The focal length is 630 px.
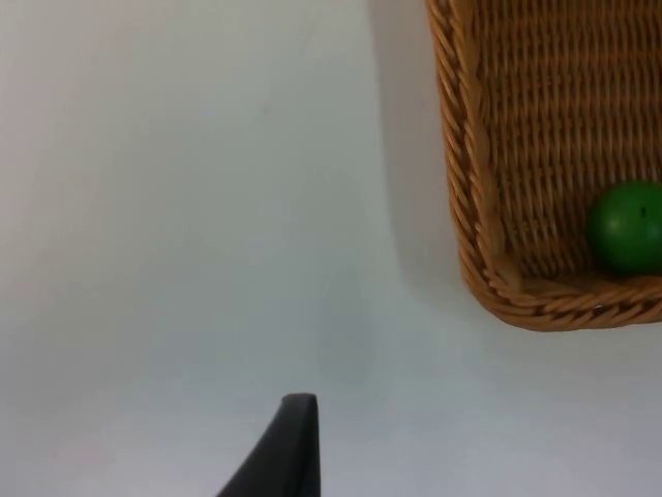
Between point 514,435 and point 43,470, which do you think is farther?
point 43,470

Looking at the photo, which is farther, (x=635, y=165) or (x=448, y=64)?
(x=635, y=165)

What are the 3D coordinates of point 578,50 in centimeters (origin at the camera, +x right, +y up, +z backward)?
(13.2, 11.3, -34.6)

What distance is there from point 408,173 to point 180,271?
13.2 centimetres

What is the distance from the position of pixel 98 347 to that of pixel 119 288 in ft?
0.103

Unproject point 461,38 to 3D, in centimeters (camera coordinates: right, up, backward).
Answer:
(5.9, 10.2, -29.5)

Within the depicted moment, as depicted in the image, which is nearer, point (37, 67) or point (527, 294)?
point (527, 294)

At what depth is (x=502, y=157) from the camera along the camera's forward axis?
0.336m

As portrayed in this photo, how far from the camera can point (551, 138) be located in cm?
33.7

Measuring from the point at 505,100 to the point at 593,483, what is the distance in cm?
29.1

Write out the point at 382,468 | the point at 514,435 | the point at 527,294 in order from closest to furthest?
the point at 514,435
the point at 527,294
the point at 382,468

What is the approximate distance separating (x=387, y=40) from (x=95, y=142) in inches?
6.69

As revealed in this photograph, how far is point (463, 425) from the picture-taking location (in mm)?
317

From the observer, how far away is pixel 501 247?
305 mm

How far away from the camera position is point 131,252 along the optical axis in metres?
0.335

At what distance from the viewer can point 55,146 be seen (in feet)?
1.134

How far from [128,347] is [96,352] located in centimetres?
1.6

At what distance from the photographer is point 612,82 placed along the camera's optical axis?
344mm

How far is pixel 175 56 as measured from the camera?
356 mm

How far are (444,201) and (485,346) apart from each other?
7.9 centimetres

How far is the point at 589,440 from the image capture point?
31.5 cm

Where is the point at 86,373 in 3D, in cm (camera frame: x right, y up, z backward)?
(-12.5, -5.7, -32.3)

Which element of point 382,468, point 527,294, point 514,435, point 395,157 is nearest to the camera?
point 514,435
